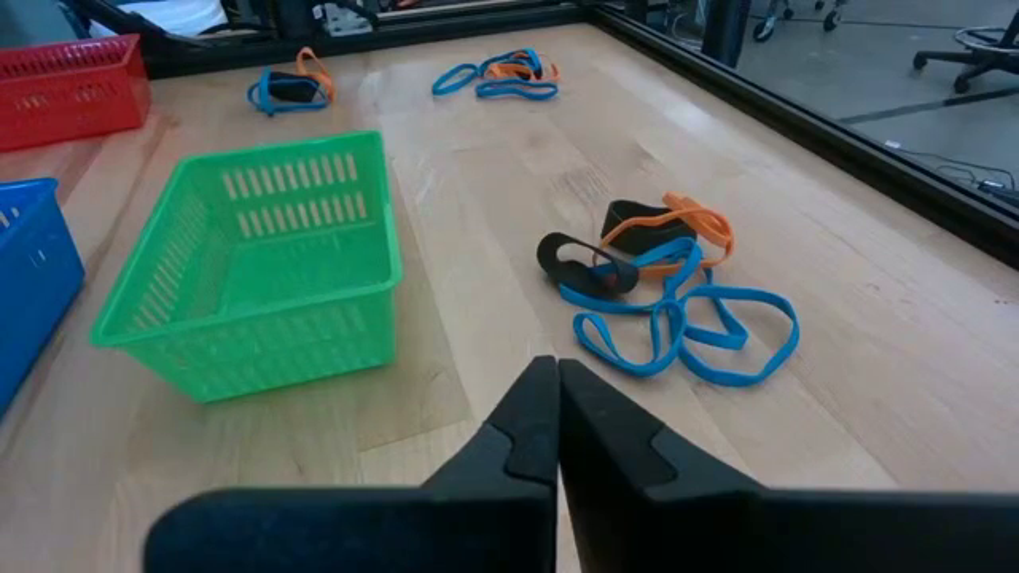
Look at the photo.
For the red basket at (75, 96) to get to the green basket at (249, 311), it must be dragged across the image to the right.
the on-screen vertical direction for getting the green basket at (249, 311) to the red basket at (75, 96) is up
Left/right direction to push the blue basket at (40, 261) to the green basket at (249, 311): right.
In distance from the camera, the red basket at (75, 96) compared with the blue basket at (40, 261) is farther.
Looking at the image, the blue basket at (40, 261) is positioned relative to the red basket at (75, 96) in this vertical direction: down.
